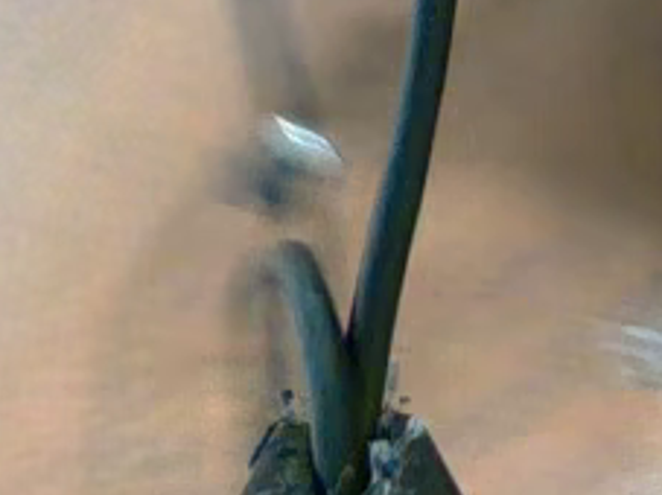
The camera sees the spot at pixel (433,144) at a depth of 19.0 cm.
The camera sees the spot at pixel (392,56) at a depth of 19.6 cm.
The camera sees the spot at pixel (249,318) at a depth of 21.5 cm.
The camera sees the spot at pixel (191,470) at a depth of 22.3 cm.
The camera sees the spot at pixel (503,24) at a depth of 18.2 cm.
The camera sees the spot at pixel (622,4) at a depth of 16.9 cm.
